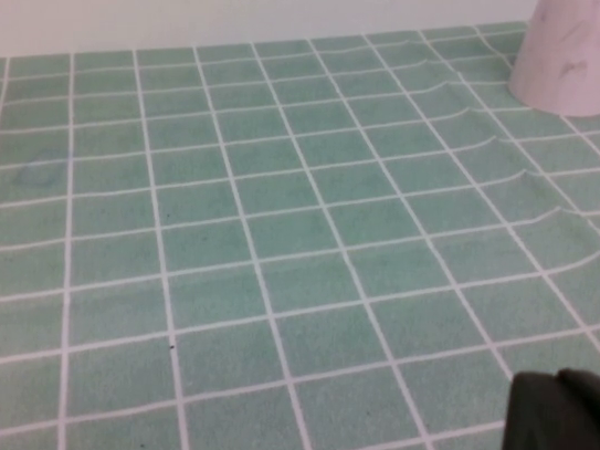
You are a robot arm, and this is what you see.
Work out how far the point at (315, 144) is from the camera's viewpoint. [inches]

It's 16.2 inches away.

What's the depth to the point at (505, 115)? [inches]

That's 17.6 inches.

Need to know how much deeper the point at (501, 107) is than the point at (455, 380). [inches]

Roughly 6.9 inches.

Taking 8.8 inches as the threshold, is the point at (453, 196) beyond it from the camera? (Y/N)

Y

What is the distance between the camera and the point at (306, 285)? [inches]

12.5 inches or so.

